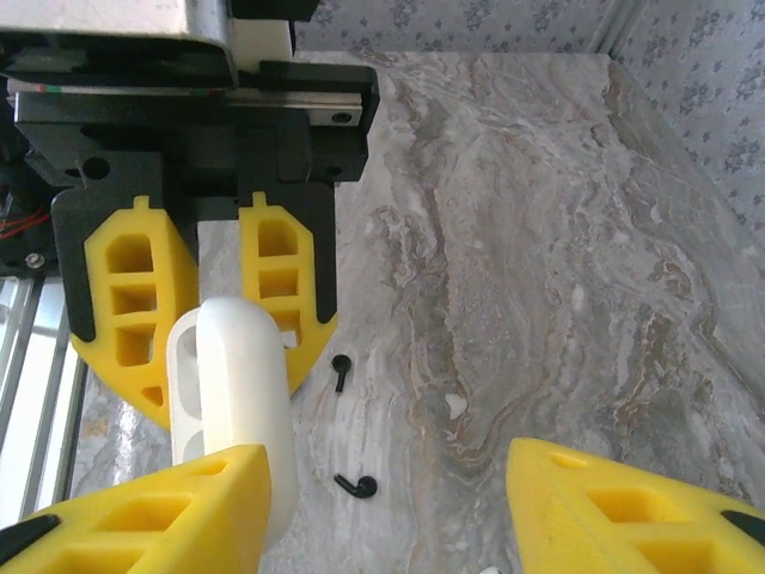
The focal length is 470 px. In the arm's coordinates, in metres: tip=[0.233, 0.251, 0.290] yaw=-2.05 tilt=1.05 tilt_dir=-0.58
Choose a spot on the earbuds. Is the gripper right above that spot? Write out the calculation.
Earbuds: pixel (343, 372)
Where the gripper would land: (327, 566)
Gap right in the image ~ 0.006 m
Gap up in the image ~ 0.140 m
Image right, in the arm's axes = (cos(yaw), sin(yaw)) = (cos(-2.05), sin(-2.05)) = (-0.461, -0.887)
Image up, in the arm's axes = (-sin(yaw), cos(yaw)) = (0.887, -0.461)
Move = gap right * image right + gap up * image up = 0.006 * (-0.461, -0.887) + 0.140 * (0.887, -0.461) = (0.121, -0.070) m
New position = tip + move = (0.233, 0.251) + (0.121, -0.070) = (0.354, 0.181) m
Distance to move = sqrt(0.121**2 + (-0.070)**2) = 0.140 m
Lined up (within 0.02 m)? 0.140 >= 0.02, so no
